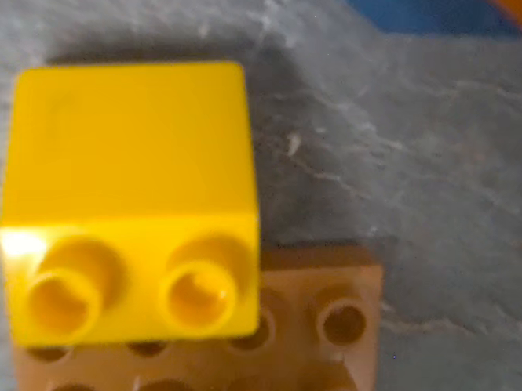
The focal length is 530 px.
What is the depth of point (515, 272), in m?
0.100
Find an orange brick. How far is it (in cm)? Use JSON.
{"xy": [275, 382], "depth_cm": 9.2}
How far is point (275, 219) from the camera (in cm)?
9.4
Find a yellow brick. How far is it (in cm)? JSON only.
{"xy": [155, 135], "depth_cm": 7.1}
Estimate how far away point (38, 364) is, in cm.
8.7
